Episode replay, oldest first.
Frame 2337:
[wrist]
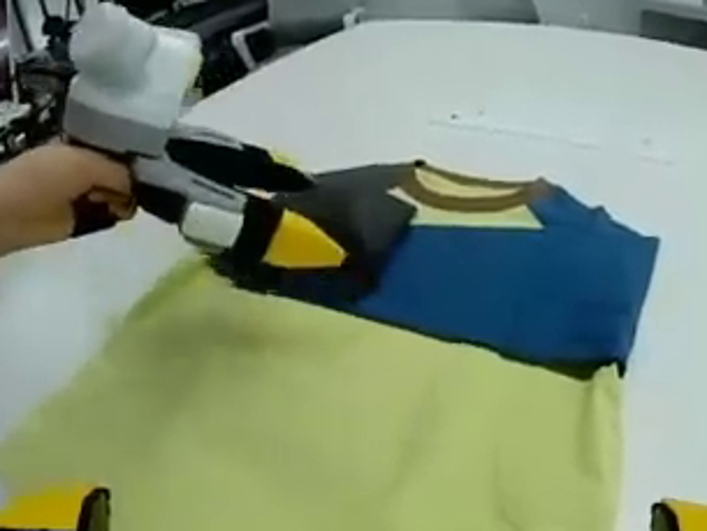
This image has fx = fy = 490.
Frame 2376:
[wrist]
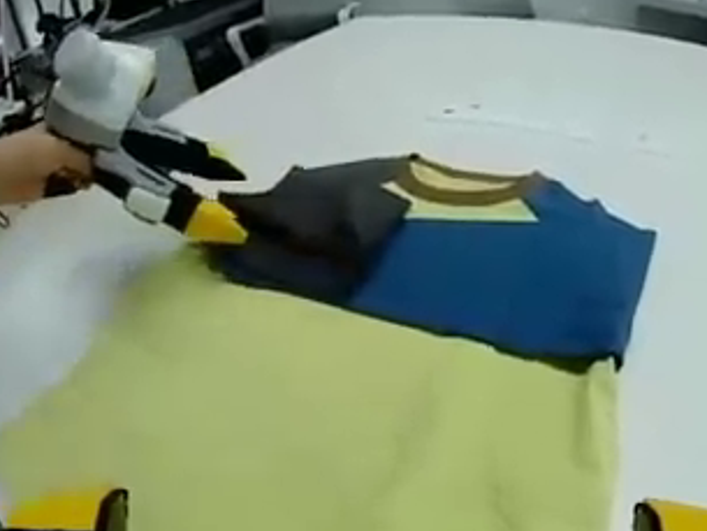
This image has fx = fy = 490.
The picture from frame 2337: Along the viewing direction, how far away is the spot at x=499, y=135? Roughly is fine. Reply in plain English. Depth: 0.51 m.
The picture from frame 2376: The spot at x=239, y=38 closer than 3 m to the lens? yes
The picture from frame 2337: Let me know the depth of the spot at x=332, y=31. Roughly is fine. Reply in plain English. It's 2.14 m away.
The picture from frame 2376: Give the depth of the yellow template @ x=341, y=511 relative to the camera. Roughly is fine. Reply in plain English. It's 0.21 m away.
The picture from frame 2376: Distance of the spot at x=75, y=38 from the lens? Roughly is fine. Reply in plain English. Its depth is about 0.26 m.
